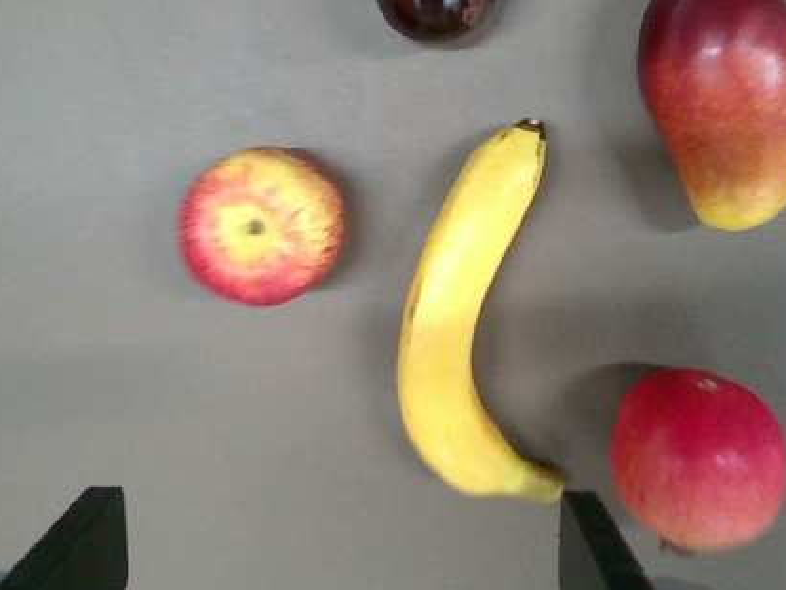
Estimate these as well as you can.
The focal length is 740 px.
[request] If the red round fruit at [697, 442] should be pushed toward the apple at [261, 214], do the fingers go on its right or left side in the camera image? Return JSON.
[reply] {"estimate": "right"}
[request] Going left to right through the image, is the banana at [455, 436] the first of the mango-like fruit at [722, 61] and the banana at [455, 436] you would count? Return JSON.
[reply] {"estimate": "yes"}
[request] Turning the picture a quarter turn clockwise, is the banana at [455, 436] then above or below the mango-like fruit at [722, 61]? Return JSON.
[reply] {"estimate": "above"}
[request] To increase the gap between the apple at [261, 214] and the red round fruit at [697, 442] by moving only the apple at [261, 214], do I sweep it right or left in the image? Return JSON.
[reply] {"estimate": "left"}
